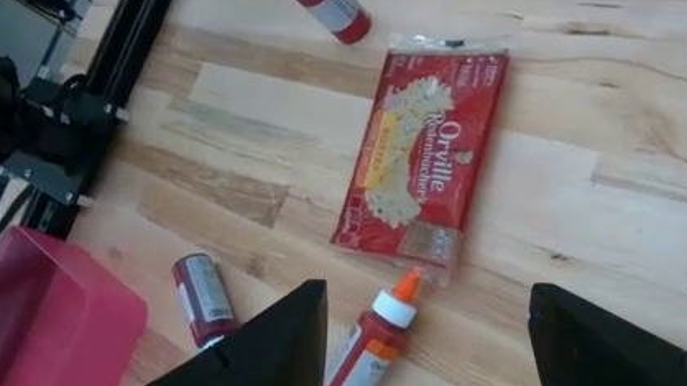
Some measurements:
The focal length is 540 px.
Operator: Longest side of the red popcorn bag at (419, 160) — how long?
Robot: Approx. 17.4 centimetres.
